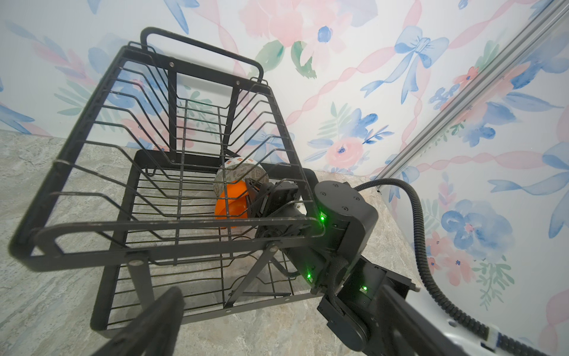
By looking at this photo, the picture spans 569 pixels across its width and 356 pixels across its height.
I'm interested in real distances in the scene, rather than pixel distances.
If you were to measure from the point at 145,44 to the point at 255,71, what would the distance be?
213 mm

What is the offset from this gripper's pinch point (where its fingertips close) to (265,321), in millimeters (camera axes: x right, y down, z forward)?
(-25, 177, 257)

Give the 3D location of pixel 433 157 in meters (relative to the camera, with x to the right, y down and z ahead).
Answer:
(0.507, -0.081, 0.656)

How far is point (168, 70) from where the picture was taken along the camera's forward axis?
287mm

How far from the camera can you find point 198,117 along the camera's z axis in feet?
1.528

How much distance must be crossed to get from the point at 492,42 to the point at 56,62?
3.007 ft

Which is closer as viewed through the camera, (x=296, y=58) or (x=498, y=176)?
(x=296, y=58)

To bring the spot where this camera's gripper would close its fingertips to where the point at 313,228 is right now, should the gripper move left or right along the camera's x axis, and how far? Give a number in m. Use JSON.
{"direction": "right", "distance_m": 0.031}

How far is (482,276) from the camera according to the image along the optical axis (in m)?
0.526

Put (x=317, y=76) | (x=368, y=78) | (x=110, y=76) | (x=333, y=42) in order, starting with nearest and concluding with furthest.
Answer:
(x=110, y=76), (x=333, y=42), (x=317, y=76), (x=368, y=78)

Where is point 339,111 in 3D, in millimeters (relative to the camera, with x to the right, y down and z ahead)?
(161, -183, 543)

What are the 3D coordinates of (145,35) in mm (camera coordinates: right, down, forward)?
(-172, -177, 255)

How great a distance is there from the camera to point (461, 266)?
56.9 centimetres

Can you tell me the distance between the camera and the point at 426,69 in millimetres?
506

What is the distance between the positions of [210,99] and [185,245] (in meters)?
0.385

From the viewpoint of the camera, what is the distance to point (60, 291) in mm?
277

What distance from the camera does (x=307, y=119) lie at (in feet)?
1.777

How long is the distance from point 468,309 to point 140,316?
2.600 ft

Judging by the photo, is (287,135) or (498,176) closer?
(287,135)

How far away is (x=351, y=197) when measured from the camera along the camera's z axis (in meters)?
0.219

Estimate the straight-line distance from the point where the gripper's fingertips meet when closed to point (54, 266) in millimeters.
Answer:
129

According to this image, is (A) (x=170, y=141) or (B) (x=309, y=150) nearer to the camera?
(A) (x=170, y=141)

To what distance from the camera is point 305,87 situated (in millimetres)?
472

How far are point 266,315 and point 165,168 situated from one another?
1.119 feet

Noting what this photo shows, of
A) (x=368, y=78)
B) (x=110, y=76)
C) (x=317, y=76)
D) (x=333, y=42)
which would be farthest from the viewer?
(x=368, y=78)

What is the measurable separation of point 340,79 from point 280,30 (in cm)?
17.8

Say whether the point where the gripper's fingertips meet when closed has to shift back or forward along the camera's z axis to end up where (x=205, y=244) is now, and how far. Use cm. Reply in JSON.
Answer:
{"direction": "forward", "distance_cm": 4.9}
